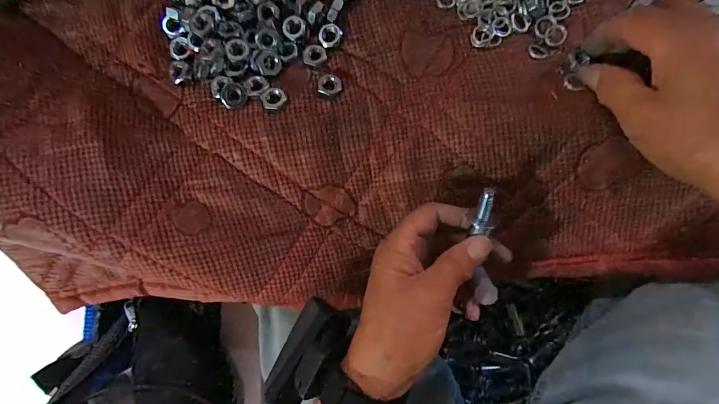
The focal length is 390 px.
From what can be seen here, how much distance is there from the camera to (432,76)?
267mm

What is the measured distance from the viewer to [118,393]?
0.44m

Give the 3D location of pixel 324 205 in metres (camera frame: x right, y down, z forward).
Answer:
(-0.025, 0.002, 0.284)

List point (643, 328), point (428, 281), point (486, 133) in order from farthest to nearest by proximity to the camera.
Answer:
1. point (643, 328)
2. point (486, 133)
3. point (428, 281)

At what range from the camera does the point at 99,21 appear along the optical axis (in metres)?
0.28

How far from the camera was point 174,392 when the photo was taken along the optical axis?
44.4cm

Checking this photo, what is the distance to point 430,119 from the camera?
268mm

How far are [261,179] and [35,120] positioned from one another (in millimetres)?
148

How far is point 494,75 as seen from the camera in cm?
26.3

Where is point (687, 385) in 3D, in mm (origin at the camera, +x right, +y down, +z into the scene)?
(250, 140, 294)

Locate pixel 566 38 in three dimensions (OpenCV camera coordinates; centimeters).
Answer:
(14.2, -11.3, 26.6)

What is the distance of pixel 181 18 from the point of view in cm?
26.9

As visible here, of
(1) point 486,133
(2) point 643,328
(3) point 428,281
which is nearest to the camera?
(3) point 428,281

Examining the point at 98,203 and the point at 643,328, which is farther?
the point at 643,328

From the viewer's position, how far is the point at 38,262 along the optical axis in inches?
12.75

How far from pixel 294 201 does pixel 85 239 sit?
135 millimetres

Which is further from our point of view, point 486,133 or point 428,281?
point 486,133

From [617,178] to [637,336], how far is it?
14.8cm

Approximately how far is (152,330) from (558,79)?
1.607ft

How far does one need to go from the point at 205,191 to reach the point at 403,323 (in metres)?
0.16

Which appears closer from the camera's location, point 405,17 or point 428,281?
point 428,281

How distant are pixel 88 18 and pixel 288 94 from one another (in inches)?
6.28

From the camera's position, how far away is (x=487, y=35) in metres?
0.27
